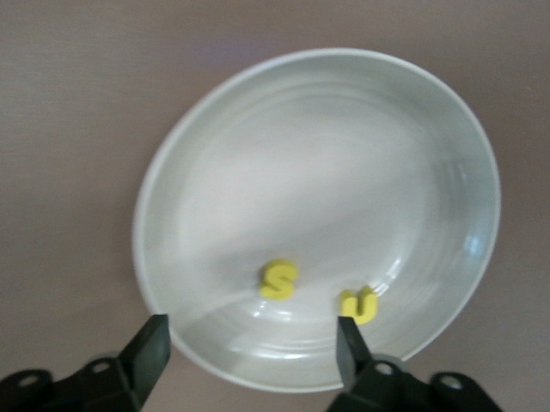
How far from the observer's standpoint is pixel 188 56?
6.40 inches

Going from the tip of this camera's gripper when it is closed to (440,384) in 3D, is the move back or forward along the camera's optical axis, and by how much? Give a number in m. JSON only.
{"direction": "back", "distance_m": 0.065}

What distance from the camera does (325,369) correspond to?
0.728 ft

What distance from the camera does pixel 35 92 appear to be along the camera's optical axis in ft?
0.520

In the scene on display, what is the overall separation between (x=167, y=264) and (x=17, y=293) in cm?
9.1

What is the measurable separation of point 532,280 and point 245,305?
0.685ft

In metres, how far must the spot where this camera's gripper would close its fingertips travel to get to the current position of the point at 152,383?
0.051

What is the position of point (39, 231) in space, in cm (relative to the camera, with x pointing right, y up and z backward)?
(-13.0, -1.3, -18.0)

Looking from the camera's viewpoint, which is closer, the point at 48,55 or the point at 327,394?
the point at 48,55

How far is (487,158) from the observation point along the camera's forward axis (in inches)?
6.91

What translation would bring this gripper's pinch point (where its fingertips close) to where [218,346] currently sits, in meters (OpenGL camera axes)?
(-0.025, -0.026, -0.040)

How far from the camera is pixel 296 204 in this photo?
191 mm

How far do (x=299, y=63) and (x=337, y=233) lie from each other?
0.099m

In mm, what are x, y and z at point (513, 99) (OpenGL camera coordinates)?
(139, 63, -194)

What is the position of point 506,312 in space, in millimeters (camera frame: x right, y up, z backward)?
(172, -79, -247)

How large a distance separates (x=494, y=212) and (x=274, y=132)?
13.2cm

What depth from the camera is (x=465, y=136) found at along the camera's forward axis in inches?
6.89

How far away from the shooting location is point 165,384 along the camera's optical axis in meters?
0.225

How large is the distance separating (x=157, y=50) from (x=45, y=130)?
0.069 m

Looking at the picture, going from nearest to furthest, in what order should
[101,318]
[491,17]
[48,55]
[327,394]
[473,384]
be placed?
1. [473,384]
2. [48,55]
3. [491,17]
4. [101,318]
5. [327,394]

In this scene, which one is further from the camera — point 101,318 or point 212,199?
point 101,318

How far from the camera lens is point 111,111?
16.6cm

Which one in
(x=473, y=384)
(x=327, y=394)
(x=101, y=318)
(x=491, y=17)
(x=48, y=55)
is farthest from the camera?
(x=327, y=394)

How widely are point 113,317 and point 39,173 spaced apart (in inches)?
3.70

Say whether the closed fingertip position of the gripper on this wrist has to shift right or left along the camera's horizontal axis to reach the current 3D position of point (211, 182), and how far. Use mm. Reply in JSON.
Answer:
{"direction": "left", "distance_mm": 24}

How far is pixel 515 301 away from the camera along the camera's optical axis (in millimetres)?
244

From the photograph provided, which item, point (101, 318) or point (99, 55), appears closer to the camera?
point (99, 55)
